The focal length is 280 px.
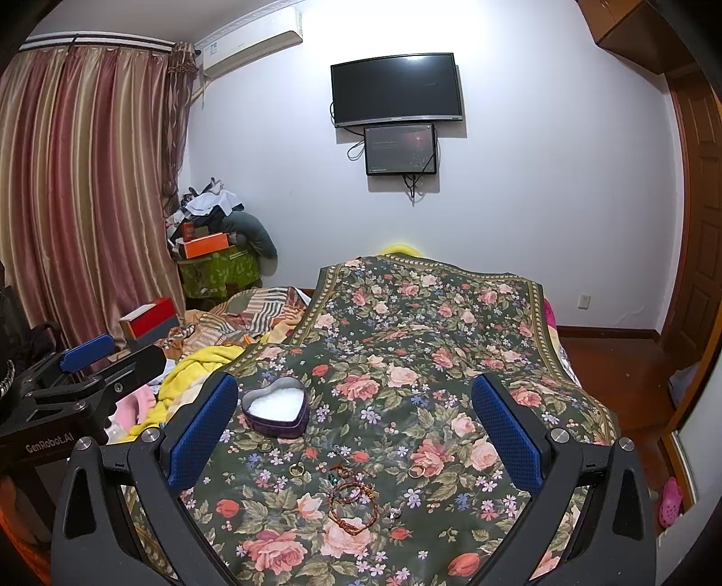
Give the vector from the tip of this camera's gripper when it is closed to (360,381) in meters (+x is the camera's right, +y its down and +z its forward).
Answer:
(0.013, 0.090, 0.283)

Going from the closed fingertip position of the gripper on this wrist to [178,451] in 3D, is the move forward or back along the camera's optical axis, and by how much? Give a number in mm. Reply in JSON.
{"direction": "back", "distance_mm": 66}

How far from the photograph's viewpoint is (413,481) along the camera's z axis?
27.2 centimetres

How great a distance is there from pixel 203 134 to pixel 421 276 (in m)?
2.02

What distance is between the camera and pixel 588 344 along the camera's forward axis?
51.91 inches

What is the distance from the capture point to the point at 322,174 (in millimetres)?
1577

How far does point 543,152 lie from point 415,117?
0.74 meters

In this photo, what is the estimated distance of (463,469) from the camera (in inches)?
10.02

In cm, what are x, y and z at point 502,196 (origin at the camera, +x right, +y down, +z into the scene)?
(82.8, -55.8, 129.5)

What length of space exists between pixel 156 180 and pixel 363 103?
1.48 metres

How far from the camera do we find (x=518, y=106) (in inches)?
41.45

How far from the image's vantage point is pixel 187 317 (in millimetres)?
1019

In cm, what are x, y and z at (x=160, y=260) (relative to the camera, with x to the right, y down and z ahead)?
(-127.1, -25.1, 152.8)

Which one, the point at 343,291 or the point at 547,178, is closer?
the point at 343,291

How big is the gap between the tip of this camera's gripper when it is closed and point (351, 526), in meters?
0.21

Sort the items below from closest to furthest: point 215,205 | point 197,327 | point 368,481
1. point 368,481
2. point 197,327
3. point 215,205

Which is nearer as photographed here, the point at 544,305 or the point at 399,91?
the point at 544,305

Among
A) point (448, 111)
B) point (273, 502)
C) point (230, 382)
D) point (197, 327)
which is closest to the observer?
point (230, 382)

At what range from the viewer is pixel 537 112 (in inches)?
40.30

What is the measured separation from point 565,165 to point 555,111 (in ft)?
1.08

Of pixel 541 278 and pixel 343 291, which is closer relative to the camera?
pixel 343 291

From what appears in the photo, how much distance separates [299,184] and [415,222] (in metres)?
0.76

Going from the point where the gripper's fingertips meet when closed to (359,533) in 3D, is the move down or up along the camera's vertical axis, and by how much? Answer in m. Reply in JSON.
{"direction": "down", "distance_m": 0.204}

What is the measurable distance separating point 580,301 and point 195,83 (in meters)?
3.32

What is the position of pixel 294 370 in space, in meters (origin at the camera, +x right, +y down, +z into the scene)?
(-0.100, 0.126, 0.468)

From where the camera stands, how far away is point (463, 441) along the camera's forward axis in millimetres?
302

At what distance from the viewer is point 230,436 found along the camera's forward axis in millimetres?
328
